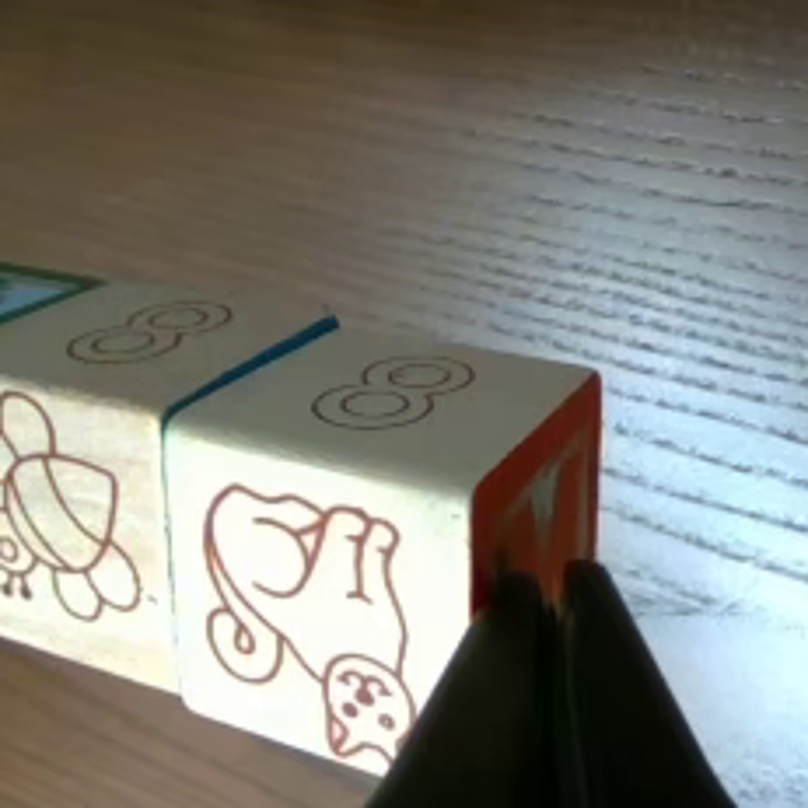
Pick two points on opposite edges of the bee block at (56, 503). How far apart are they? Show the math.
Actual size ≈ 4.0 cm
Opposite edges: (1, 630), (154, 284)
Apparent size = √((154 − 1)² + (630 − 284)²) = 378 px
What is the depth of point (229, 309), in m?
0.131
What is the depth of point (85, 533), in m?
0.108
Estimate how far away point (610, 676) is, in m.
0.072
